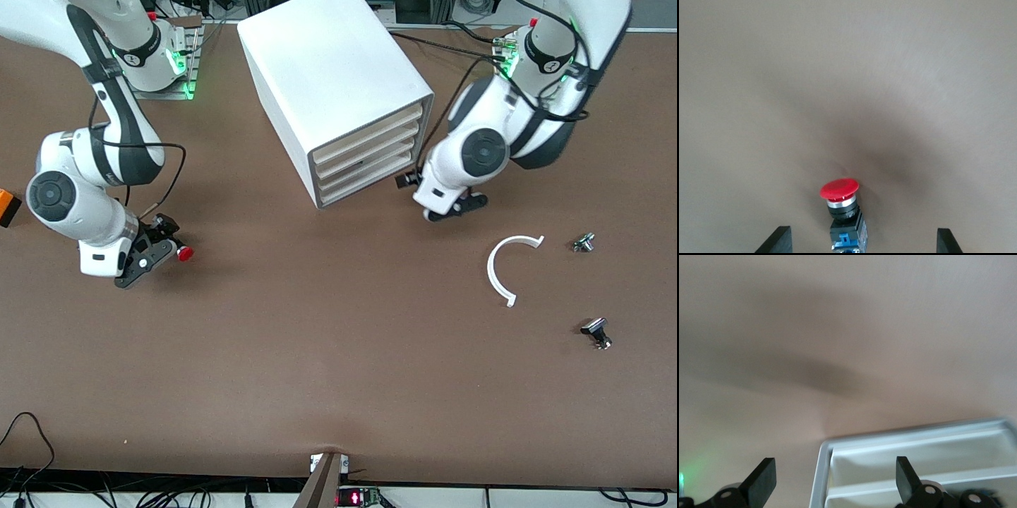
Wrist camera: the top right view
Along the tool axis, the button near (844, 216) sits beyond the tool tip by 0.071 metres.
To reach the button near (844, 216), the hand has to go left.
